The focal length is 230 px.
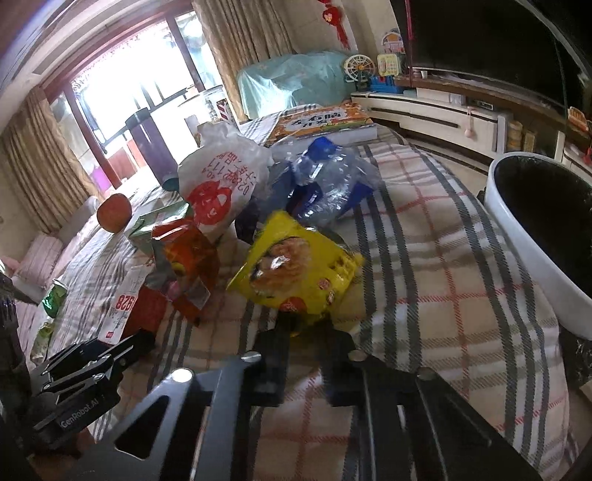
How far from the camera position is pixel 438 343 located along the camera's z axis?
9.4cm

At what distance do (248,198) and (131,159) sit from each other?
3896mm

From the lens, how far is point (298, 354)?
0.115 meters

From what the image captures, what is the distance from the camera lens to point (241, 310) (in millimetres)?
148

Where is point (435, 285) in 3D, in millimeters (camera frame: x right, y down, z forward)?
(79, 18, 117)

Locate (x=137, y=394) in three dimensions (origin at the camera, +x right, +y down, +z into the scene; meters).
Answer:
(-0.131, 0.113, 0.121)

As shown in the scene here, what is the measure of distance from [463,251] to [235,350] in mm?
156

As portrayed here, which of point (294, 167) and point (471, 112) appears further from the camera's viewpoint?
point (471, 112)

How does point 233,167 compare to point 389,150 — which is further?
point 389,150

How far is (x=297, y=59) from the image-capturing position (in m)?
1.503

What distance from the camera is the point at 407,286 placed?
0.124 metres

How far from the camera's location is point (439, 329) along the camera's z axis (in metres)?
0.099

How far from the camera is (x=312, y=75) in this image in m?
1.403

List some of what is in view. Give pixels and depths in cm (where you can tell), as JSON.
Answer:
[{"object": "orange wrapper", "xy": [184, 262], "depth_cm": 11.2}, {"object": "crushed clear bottle", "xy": [326, 181]}, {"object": "white plastic bag", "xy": [218, 184], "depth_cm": 14.6}, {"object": "black liner", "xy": [552, 219]}, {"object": "yellow snack bag", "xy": [296, 276], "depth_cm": 10.2}, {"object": "picture book", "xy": [326, 123], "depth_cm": 30.5}]

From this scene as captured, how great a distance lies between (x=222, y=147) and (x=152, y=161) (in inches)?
15.68

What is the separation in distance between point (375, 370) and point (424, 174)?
16.8 cm

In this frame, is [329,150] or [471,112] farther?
[471,112]

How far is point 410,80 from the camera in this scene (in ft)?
3.218
